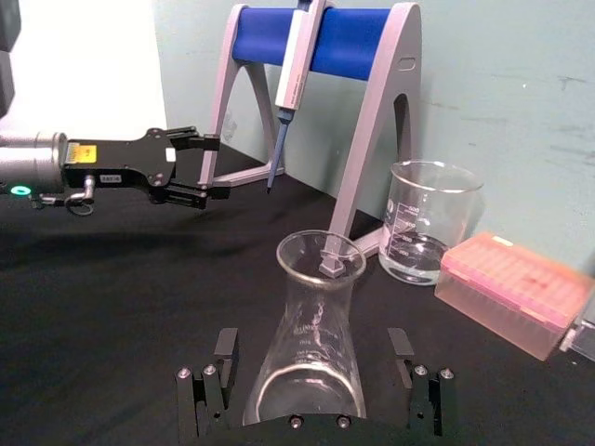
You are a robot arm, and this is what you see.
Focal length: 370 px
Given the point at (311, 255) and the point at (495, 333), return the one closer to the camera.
the point at (311, 255)

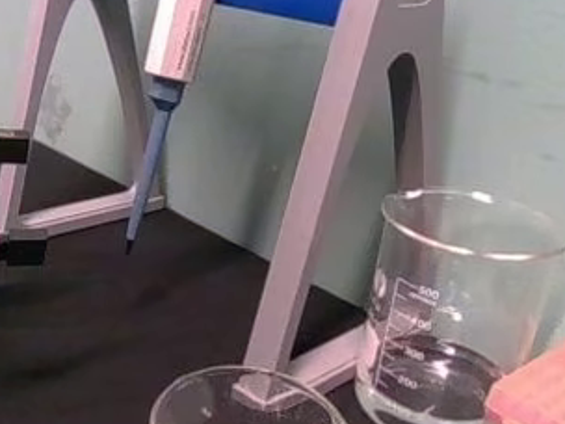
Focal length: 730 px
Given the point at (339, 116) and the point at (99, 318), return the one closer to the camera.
the point at (339, 116)

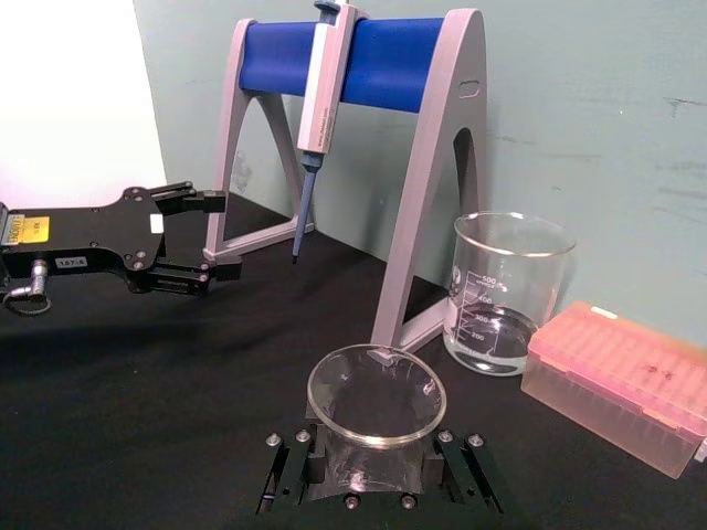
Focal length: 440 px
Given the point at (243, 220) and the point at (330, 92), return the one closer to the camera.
the point at (330, 92)

